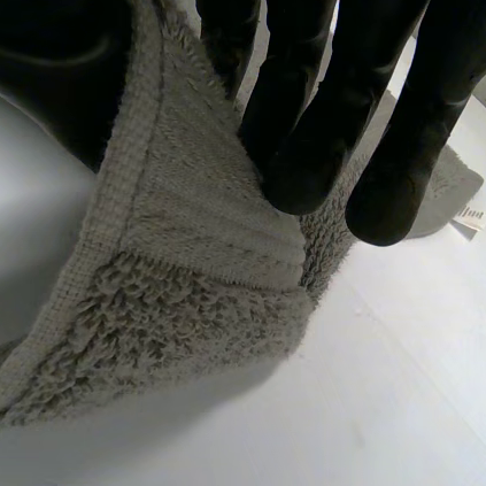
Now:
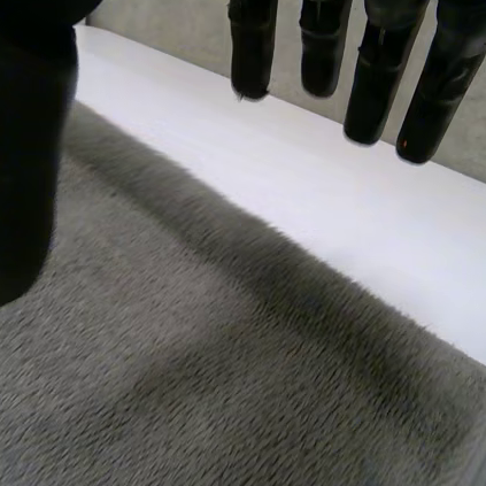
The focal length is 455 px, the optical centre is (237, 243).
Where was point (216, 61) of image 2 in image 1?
out of view
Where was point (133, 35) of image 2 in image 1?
out of view
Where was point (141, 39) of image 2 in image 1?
out of view
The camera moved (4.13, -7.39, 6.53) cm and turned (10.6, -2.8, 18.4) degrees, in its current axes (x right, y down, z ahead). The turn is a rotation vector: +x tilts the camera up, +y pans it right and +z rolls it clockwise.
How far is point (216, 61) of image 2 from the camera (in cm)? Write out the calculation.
In image 1: out of view, so can't triangulate
Estimated depth ~ 71.3 cm
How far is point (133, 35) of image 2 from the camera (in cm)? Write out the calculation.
In image 1: out of view, so can't triangulate
Estimated depth ~ 78.9 cm
